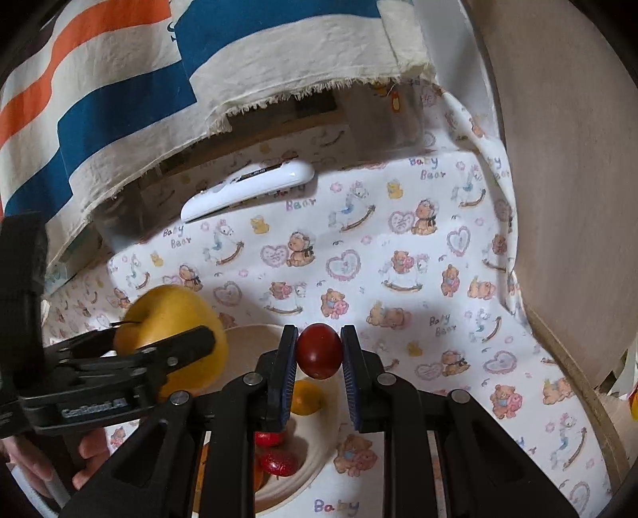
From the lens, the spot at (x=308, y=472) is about 0.116 meters away.
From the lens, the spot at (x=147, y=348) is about 0.096 meters away.
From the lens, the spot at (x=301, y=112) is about 0.421 meters away.
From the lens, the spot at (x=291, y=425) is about 0.160 meters away.
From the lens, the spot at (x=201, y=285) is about 0.258 meters away.
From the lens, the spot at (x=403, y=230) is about 0.239 meters away.
